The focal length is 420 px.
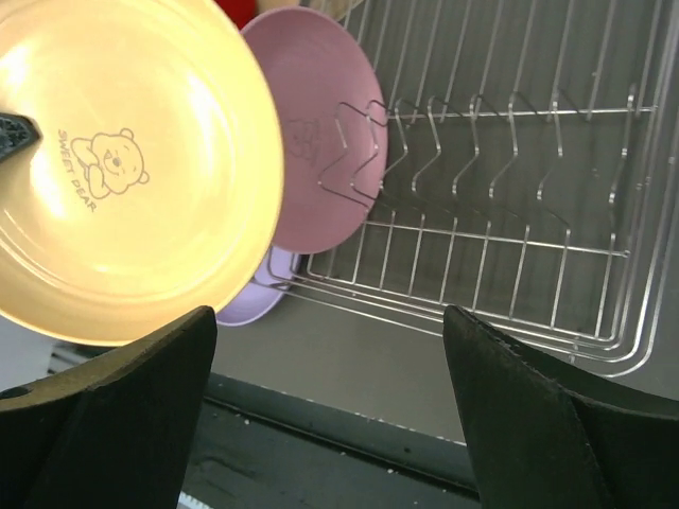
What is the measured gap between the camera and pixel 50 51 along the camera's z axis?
0.680ft

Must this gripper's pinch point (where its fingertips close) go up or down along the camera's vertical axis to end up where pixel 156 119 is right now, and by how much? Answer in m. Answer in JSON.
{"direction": "up", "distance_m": 0.093}

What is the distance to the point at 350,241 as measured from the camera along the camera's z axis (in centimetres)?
44.9

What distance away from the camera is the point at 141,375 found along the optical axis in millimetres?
91

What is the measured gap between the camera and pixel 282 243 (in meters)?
0.34

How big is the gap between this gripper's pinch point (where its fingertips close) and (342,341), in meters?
0.30

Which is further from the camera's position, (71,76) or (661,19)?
(661,19)

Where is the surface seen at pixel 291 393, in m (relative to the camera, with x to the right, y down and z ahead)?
(-0.054, 0.152, 0.464)

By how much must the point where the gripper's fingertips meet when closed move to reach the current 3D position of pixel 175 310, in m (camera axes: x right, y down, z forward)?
(-0.089, 0.009, 0.086)

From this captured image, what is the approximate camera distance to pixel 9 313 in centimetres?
22.0

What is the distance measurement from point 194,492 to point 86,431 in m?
0.53

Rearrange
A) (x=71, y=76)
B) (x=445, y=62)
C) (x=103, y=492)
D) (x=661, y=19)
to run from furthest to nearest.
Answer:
1. (x=445, y=62)
2. (x=661, y=19)
3. (x=71, y=76)
4. (x=103, y=492)

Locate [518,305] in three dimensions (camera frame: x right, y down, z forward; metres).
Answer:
(0.152, 0.041, 0.351)

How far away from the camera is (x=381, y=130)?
1.367ft

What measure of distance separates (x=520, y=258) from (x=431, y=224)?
0.09 m

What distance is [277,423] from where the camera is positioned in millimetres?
482

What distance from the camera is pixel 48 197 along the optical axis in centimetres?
23.1

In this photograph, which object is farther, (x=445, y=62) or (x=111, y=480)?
(x=445, y=62)

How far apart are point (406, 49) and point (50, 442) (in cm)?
47.6

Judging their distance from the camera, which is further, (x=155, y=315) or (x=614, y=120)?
(x=614, y=120)

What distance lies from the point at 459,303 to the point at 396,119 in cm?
20.4

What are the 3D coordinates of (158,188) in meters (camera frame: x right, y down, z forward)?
(-0.099, -0.038, 0.227)

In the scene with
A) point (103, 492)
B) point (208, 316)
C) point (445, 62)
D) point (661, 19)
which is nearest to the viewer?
point (103, 492)

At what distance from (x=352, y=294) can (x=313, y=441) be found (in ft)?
0.54

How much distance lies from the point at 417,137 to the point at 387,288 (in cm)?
15.8

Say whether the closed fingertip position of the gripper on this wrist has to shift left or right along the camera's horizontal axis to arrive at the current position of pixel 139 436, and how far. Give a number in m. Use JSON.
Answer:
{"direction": "left", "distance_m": 0.040}

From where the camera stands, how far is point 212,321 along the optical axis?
0.474ft
